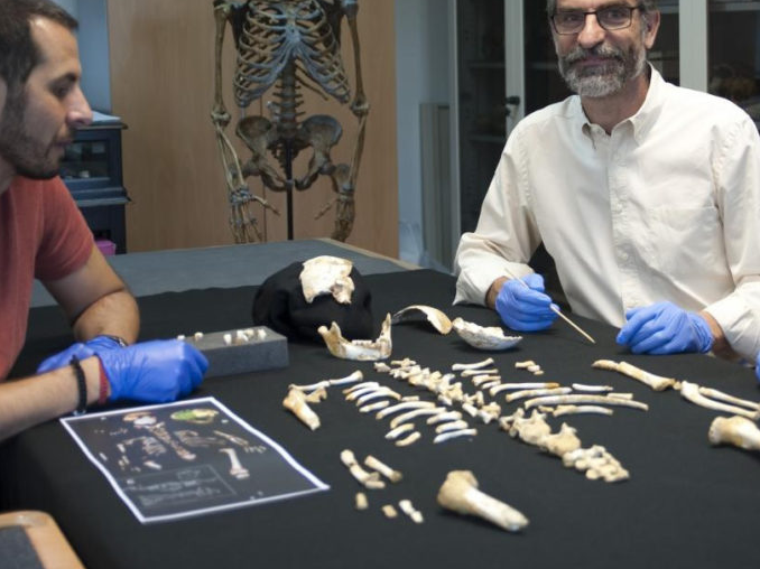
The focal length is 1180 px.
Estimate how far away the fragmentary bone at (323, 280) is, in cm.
221.3
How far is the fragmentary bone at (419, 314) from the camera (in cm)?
224.8
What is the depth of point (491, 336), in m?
2.078
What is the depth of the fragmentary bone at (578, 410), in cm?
171.7
